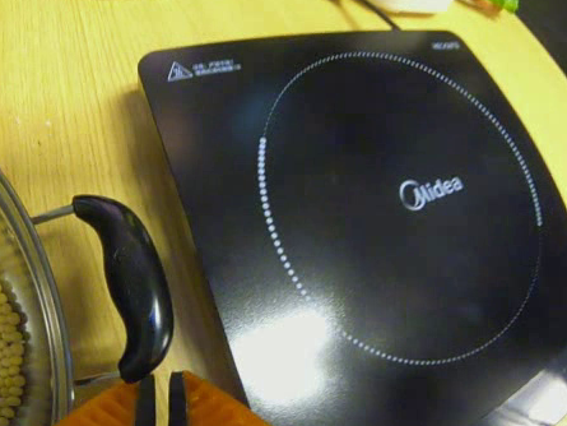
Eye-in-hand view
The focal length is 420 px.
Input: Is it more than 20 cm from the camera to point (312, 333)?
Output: no
